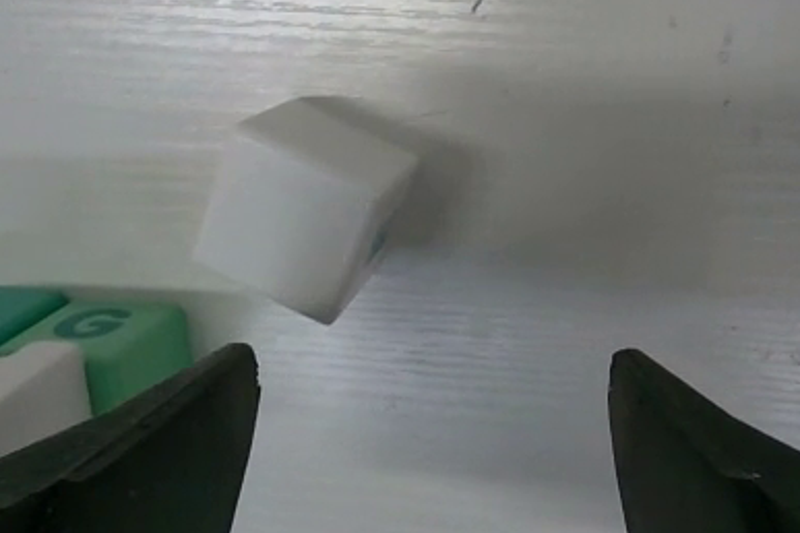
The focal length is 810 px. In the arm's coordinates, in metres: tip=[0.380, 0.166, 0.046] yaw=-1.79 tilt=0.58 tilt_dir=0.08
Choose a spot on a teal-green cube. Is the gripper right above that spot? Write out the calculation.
Teal-green cube: at (133, 341)
Spot straight below the gripper: (461, 309)
Gap right in the image ≈ -0.067 m
Gap up in the image ≈ -0.006 m
Image right, in the arm's axes = (cos(yaw), sin(yaw)) = (cos(-1.79), sin(-1.79)) = (-0.217, -0.976)
Image up, in the arm's axes = (-sin(yaw), cos(yaw)) = (0.976, -0.217)
Move = gap right × image right + gap up × image up = -0.067 × (-0.217, -0.976) + (-0.006) × (0.976, -0.217) = (0.009, 0.067) m
New position = tip + move = (0.380, 0.166) + (0.009, 0.067) = (0.389, 0.233) m
Length of the move = √(0.009² + 0.067²) = 0.068 m
Lined up (within 0.02 m)? 0.068 ≥ 0.02, so no
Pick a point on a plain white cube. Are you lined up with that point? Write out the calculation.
Plain white cube: at (311, 186)
Spot straight below the gripper: (461, 309)
Gap right in the image ≈ -0.021 m
Gap up in the image ≈ 0.032 m
Image right, in the arm's axes = (cos(yaw), sin(yaw)) = (cos(-1.79), sin(-1.79)) = (-0.217, -0.976)
Image up, in the arm's axes = (-sin(yaw), cos(yaw)) = (0.976, -0.217)
Move = gap right × image right + gap up × image up = -0.021 × (-0.217, -0.976) + 0.032 × (0.976, -0.217) = (0.036, 0.014) m
New position = tip + move = (0.380, 0.166) + (0.036, 0.014) = (0.416, 0.180) m
Length of the move = √(0.036² + 0.014²) = 0.039 m
Lined up (within 0.02 m)? 0.039 ≥ 0.02, so no
